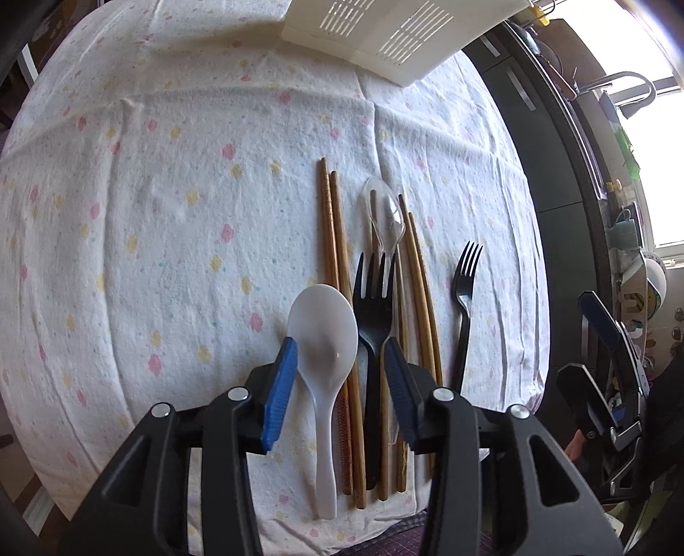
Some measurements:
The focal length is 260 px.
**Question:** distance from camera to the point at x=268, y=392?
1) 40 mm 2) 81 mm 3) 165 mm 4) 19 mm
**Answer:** 2)

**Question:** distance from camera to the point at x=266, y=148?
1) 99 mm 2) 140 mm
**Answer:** 2)

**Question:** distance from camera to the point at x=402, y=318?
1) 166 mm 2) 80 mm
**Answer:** 1)

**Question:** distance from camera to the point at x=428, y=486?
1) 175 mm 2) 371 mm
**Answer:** 1)

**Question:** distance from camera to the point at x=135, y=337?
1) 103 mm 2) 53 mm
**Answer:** 1)

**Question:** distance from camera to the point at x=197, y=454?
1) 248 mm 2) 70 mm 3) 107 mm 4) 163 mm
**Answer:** 3)

